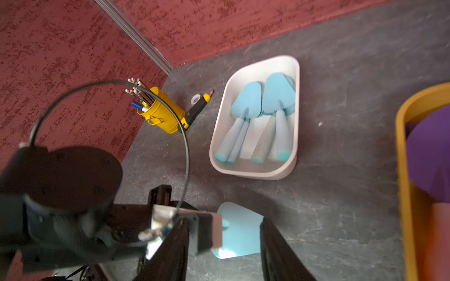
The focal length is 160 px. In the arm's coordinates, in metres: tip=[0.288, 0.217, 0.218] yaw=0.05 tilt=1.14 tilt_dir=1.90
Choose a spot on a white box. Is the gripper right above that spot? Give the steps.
White box: at (252, 75)
Spot straight below the gripper: (294, 243)
Gap right in the picture: about -0.010 m
Gap up in the picture: about 0.328 m
Picture right, in the arm's axes = (cos(yaw), sin(yaw)) = (cos(0.05), sin(0.05)) = (0.999, 0.050)
Picture up, in the arm's axes = (-sin(yaw), cos(yaw)) = (-0.050, 0.999)
Move = gap right * picture right + gap up * picture up = -0.010 * (0.999, 0.050) + 0.328 * (-0.050, 0.999) = (-0.026, 0.327) m
New position = tip + move = (0.288, 0.217) + (-0.026, 0.327) = (0.262, 0.544) m
Length of the move = sqrt((-0.026)^2 + 0.327^2) = 0.328 m
Lined up (within 0.02 m)? 0.328 >= 0.02, so no
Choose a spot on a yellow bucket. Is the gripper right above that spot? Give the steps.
Yellow bucket: at (158, 115)
Spot straight below the gripper: (294, 243)
Gap right in the picture: about -0.286 m
Gap up in the picture: about 0.298 m
Picture right, in the arm's axes = (cos(yaw), sin(yaw)) = (cos(0.05), sin(0.05)) = (0.999, 0.050)
Picture up, in the arm's axes = (-sin(yaw), cos(yaw)) = (-0.050, 0.999)
Move = gap right * picture right + gap up * picture up = -0.286 * (0.999, 0.050) + 0.298 * (-0.050, 0.999) = (-0.301, 0.283) m
New position = tip + move = (0.288, 0.217) + (-0.301, 0.283) = (-0.013, 0.500) m
Length of the move = sqrt((-0.301)^2 + 0.283^2) = 0.413 m
Lined up (within 0.02 m)? 0.413 >= 0.02, so no
